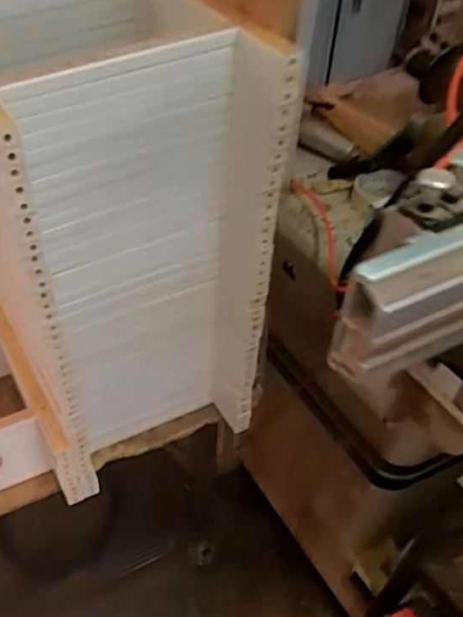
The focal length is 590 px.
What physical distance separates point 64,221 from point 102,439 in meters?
0.400

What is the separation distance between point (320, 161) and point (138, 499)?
95.3 cm

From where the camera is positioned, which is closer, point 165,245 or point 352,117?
point 165,245

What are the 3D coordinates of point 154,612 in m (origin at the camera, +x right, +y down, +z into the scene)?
(-0.183, 0.745, 1.351)

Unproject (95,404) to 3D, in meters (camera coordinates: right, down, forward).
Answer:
(-0.203, 0.143, 0.862)

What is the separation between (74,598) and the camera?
136.7cm

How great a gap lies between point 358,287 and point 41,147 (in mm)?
348

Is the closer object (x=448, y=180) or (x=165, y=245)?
(x=448, y=180)

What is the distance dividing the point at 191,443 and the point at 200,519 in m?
0.208

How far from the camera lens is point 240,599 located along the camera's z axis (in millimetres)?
1474

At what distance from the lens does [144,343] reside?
846 mm

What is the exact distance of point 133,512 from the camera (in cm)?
151.7

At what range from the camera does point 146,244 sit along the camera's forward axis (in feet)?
2.384

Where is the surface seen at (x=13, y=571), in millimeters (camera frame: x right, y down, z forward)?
(-556, 673, 1389)

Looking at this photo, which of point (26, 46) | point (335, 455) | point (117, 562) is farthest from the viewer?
point (117, 562)

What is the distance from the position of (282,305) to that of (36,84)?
682 millimetres

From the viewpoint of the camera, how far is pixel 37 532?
144.7cm

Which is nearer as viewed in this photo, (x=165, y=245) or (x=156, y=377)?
(x=165, y=245)

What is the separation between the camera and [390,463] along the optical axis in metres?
1.026

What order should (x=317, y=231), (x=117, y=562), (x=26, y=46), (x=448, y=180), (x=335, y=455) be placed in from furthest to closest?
(x=117, y=562)
(x=335, y=455)
(x=317, y=231)
(x=26, y=46)
(x=448, y=180)

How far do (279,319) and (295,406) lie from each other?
247 millimetres

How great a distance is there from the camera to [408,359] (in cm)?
41.3

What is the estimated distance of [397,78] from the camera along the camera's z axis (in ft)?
4.405
